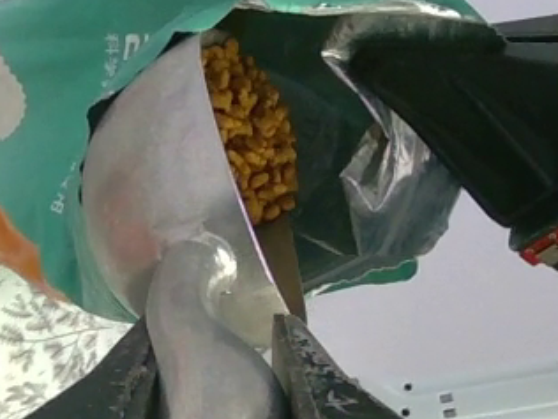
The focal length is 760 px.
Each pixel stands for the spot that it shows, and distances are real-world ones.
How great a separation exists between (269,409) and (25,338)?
0.415m

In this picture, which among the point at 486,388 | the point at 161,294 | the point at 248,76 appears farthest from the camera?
the point at 486,388

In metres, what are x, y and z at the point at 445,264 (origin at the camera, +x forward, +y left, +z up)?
(0.841, -0.180, -0.061)

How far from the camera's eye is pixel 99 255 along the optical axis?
16.3cm

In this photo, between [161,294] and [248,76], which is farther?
[248,76]

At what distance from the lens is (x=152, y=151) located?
15.9 centimetres

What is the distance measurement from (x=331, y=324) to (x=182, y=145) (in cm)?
75.8

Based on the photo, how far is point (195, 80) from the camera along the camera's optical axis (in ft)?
0.540

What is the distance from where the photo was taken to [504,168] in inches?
10.45

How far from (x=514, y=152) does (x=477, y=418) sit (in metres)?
0.317

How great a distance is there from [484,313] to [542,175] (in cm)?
60.6

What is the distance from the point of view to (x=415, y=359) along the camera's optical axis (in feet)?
2.850

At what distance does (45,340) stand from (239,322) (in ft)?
1.294

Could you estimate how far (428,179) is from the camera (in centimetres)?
27.7

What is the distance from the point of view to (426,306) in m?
0.856

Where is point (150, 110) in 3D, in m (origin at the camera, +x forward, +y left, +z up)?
(0.163, 0.028, 0.021)

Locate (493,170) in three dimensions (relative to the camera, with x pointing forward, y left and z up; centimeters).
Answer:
(26.8, -7.3, 1.3)

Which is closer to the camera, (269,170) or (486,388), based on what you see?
(269,170)

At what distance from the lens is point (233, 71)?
0.226 meters

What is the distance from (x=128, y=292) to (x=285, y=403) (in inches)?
2.10

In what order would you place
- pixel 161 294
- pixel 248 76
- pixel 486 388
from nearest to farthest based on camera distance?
pixel 161 294 < pixel 248 76 < pixel 486 388

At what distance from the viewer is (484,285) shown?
2.726 feet
